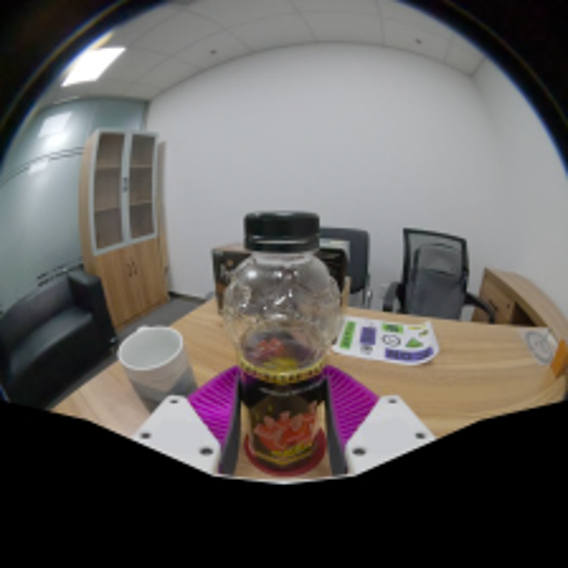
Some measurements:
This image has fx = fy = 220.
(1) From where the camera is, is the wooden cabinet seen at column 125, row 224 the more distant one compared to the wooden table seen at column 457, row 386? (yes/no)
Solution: yes
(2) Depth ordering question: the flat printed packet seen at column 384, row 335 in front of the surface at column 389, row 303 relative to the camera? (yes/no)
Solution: yes
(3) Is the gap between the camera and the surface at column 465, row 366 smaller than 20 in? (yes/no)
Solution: yes
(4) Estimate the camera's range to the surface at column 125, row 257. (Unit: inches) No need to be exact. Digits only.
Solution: 66
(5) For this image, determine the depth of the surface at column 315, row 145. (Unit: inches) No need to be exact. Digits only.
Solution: 54
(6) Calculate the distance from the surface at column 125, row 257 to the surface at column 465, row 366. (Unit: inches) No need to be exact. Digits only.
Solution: 92
